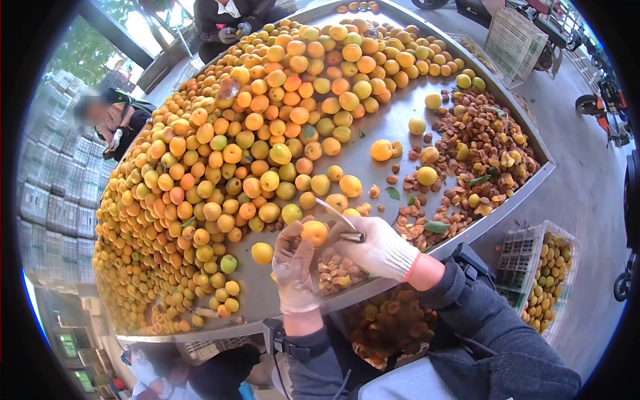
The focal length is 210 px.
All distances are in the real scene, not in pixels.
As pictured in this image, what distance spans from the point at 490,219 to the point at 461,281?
18.3cm

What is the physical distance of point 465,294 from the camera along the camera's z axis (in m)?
0.231

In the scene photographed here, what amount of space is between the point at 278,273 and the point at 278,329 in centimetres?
10.9

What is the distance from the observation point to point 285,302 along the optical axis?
269 millimetres

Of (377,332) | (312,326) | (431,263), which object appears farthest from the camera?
(377,332)

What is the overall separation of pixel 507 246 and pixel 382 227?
84.3cm

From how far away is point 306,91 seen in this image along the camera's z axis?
42.8 cm

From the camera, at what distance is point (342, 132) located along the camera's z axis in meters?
0.453

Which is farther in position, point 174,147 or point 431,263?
point 174,147

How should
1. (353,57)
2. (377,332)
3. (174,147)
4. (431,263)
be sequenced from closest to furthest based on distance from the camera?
1. (431,263)
2. (174,147)
3. (353,57)
4. (377,332)

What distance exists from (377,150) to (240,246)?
401 millimetres

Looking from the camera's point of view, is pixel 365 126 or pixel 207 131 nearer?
pixel 207 131

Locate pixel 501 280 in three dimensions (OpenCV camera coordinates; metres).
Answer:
(0.742, 0.337, 0.601)

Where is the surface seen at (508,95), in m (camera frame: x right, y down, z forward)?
(0.536, -0.321, 0.369)

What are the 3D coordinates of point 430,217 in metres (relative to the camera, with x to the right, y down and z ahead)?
(0.216, 0.032, 0.402)

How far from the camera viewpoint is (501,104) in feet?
1.332

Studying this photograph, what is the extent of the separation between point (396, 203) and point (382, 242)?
0.183 metres

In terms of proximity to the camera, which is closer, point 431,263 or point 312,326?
point 431,263

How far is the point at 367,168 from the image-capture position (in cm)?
46.7

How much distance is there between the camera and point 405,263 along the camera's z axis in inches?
9.59

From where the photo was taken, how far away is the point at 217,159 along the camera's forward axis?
0.411m

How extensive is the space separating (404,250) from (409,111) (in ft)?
1.265

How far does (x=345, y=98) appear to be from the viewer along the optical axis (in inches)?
16.50
